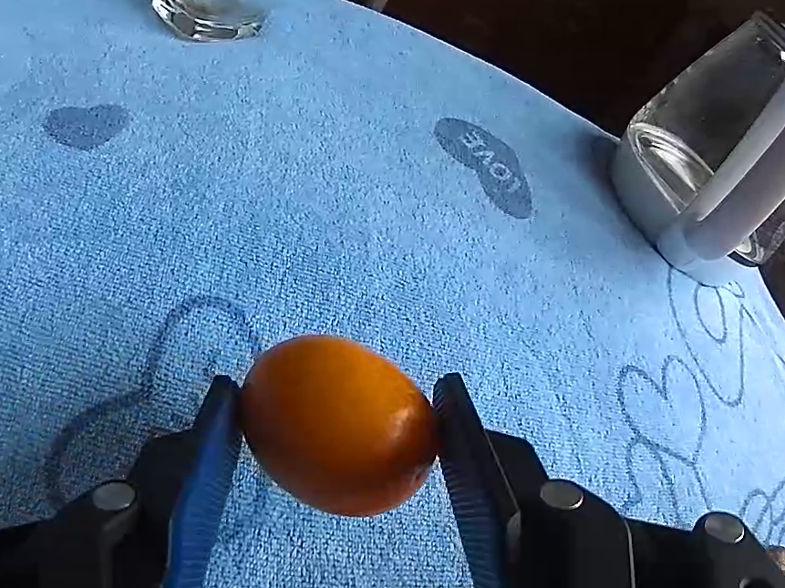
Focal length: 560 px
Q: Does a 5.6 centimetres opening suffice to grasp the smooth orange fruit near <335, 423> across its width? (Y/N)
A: Y
